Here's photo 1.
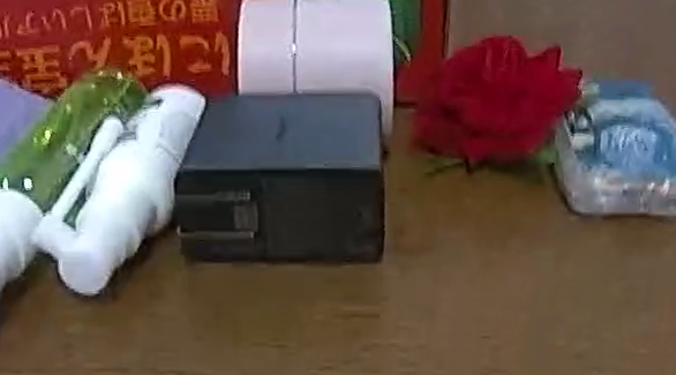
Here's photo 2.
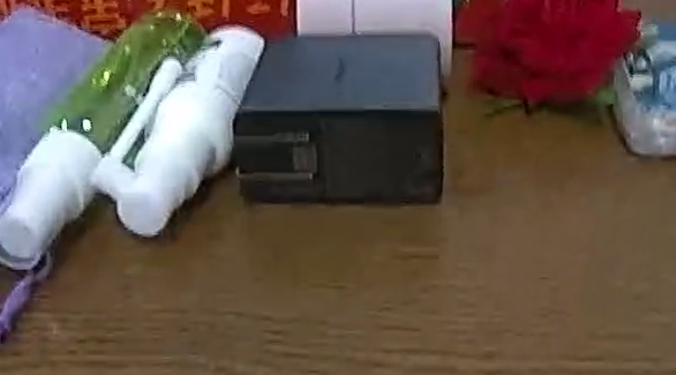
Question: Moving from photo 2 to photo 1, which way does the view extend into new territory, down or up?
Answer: Up.

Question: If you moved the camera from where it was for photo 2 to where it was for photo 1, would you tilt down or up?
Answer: Up.

